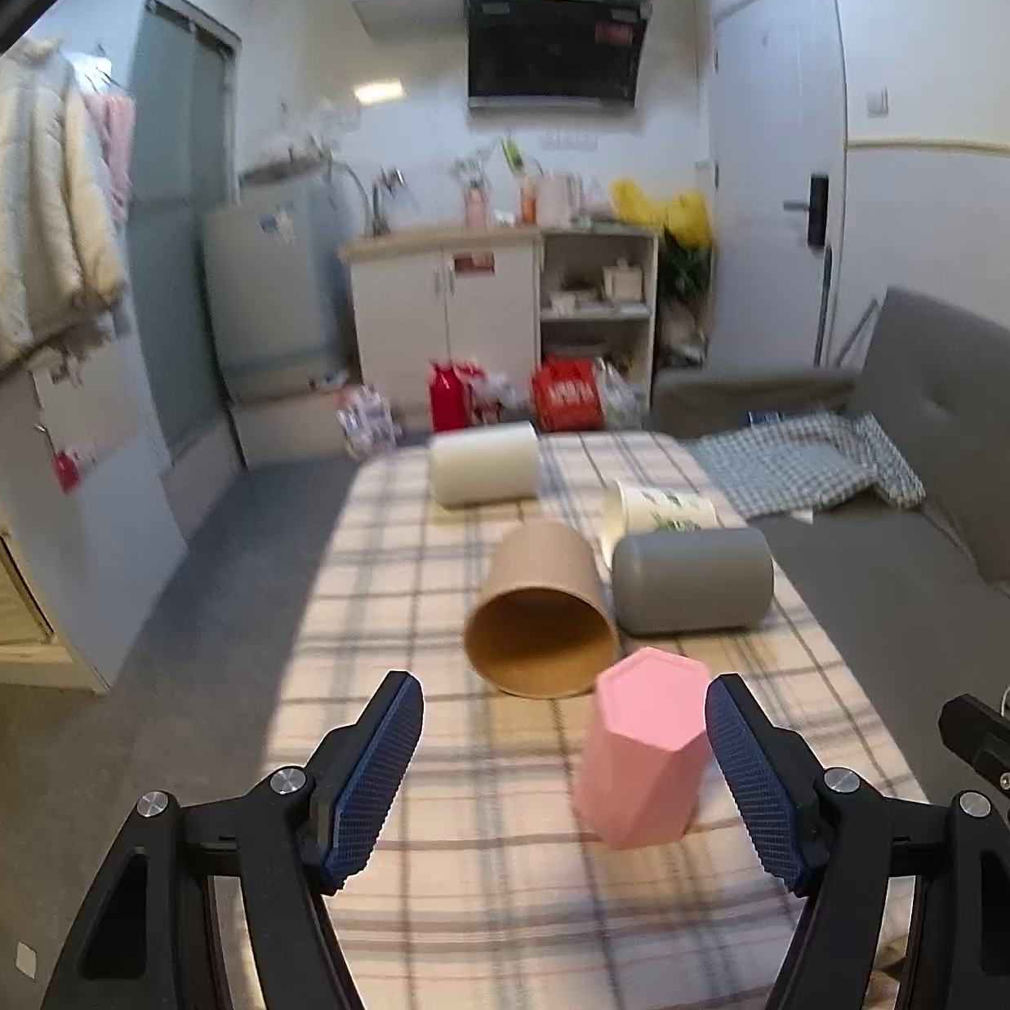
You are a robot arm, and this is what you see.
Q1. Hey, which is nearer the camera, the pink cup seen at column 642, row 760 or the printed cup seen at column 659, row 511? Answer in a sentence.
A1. Of the pink cup seen at column 642, row 760 and the printed cup seen at column 659, row 511, the lower depth value goes to the pink cup.

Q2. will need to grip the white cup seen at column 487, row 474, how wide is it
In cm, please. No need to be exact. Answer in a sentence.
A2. The white cup seen at column 487, row 474 is approximately 8 centimetres in width.

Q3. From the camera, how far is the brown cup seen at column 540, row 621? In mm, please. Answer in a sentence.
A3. The brown cup seen at column 540, row 621 lies at roughly 358 millimetres from the camera.

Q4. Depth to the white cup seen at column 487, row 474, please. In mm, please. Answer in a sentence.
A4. Measured from the camera, the white cup seen at column 487, row 474 is 466 millimetres away.

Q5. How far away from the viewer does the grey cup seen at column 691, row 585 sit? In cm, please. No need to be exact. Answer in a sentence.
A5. Measured from the camera, the grey cup seen at column 691, row 585 is 32 centimetres away.

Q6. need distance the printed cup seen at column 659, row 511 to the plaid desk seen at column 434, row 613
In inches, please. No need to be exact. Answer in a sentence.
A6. The distance from the printed cup seen at column 659, row 511 to the plaid desk seen at column 434, row 613 is 7 inches.

